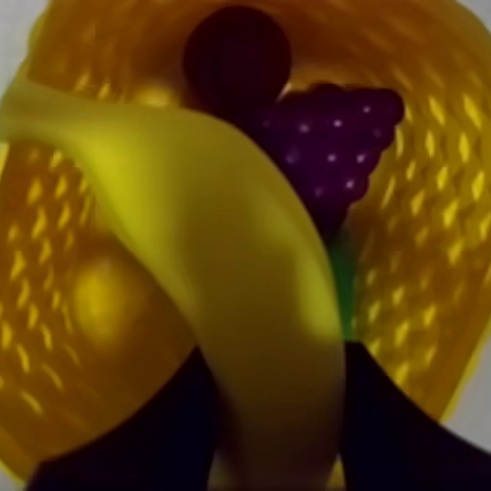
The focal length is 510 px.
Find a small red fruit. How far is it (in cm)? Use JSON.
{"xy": [235, 52], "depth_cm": 18.6}
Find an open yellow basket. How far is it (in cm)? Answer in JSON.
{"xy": [472, 196], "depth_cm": 20.0}
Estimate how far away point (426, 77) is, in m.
0.196
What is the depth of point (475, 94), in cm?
17.9
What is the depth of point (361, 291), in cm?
25.0
